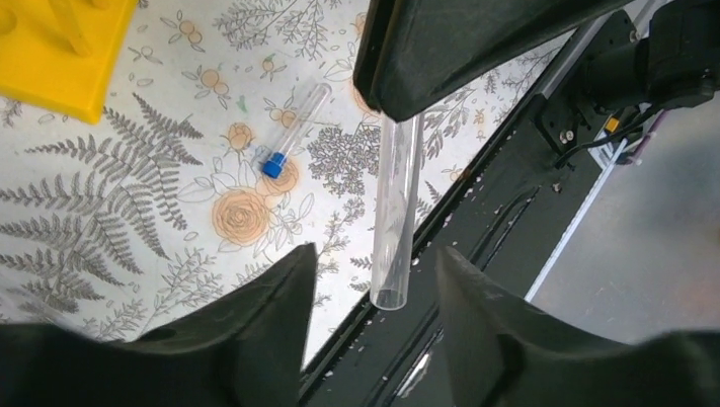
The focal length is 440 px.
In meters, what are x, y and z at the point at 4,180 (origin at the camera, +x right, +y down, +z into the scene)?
(-0.205, -0.013, 0.260)

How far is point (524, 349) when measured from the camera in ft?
0.20

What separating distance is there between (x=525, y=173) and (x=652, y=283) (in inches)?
9.43

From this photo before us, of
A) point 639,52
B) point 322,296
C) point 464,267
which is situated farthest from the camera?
point 639,52

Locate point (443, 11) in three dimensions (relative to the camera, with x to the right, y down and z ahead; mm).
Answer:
(20, -46, 103)

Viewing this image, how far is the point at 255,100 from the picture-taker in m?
0.32

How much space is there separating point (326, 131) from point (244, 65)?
0.249ft

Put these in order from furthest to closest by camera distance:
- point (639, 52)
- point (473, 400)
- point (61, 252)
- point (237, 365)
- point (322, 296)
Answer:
point (639, 52), point (322, 296), point (61, 252), point (473, 400), point (237, 365)

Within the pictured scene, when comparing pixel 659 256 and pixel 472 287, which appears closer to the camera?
pixel 472 287

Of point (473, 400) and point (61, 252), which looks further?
point (61, 252)

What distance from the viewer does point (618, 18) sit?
0.48 metres

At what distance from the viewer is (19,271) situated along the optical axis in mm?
262

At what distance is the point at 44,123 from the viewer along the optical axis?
0.27 meters

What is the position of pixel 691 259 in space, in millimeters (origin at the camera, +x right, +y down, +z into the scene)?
(426, 72, 534)

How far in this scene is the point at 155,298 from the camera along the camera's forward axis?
11.42 inches

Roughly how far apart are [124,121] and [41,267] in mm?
100

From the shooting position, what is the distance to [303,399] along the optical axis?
328mm

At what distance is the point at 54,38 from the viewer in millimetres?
258

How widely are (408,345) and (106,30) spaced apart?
1.025 ft

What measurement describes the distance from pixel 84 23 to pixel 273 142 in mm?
133

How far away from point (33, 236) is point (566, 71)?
47.8cm

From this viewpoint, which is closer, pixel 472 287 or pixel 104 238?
pixel 472 287

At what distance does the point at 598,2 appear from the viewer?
0.333ft
